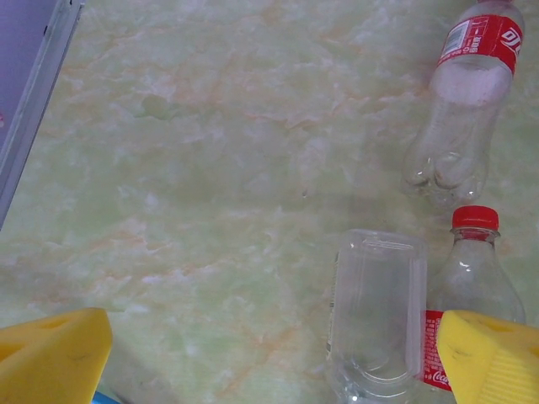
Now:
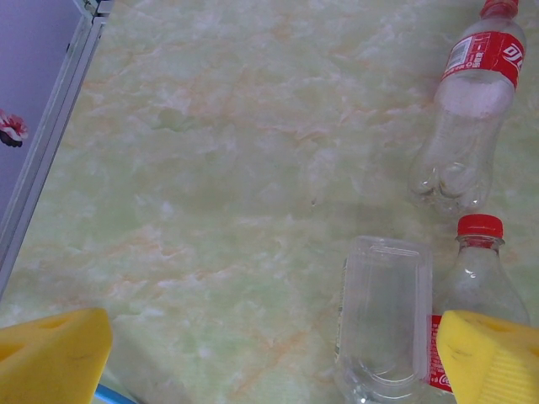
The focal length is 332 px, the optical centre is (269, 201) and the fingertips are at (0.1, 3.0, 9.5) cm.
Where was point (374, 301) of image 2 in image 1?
[367, 296]
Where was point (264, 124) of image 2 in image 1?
[252, 113]
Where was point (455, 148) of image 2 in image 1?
[451, 137]
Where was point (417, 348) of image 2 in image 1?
[410, 344]
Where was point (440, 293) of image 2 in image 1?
[435, 287]
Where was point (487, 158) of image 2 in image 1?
[483, 148]
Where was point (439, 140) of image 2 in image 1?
[434, 129]
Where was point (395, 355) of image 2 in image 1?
[387, 351]
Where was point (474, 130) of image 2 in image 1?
[471, 119]
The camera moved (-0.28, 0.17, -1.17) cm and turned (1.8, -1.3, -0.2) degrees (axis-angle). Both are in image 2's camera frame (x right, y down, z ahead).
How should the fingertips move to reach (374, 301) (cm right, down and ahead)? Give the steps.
Match in image 1: (367, 296)
Lens distortion: small
With the camera's turn undone = (367, 296) rotated by (-1.8, 1.3, 0.2) degrees = (376, 308)
Shift in y = 308 - 301 = 7 px, too small to triangulate
Depth by eye ≈ 25.4 cm
Right of the camera = (x - centre x) * depth / focal length = (374 - 269) * 25.4 / 332 = 8.0 cm
Down from the camera = (y - centre y) * depth / focal length = (301 - 201) * 25.4 / 332 = 7.7 cm
From the fingertips = (right, down, depth) - fingertips = (8.0, 7.7, 25.4) - (0.1, 3.0, 9.5) = (7.9, 4.7, 15.9) cm
Between the fingers? no
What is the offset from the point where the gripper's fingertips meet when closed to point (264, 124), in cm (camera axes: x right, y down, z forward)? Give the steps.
Match in image 1: (252, 113)
Lens distortion: small
With the camera's turn undone = (252, 113) rotated by (-1.8, 1.3, 0.2) degrees = (260, 124)
Shift in x = 260 - 264 = -4 px, too small to triangulate
Depth by eye ≈ 34.0 cm
Right of the camera = (x - centre x) * depth / focal length = (264 - 269) * 34.0 / 332 = -0.5 cm
Down from the camera = (y - centre y) * depth / focal length = (124 - 201) * 34.0 / 332 = -7.9 cm
From the fingertips = (right, down, depth) - fingertips = (-0.5, -7.9, 34.0) - (0.1, 3.0, 9.5) = (-0.6, -10.9, 24.5) cm
Between the fingers? no
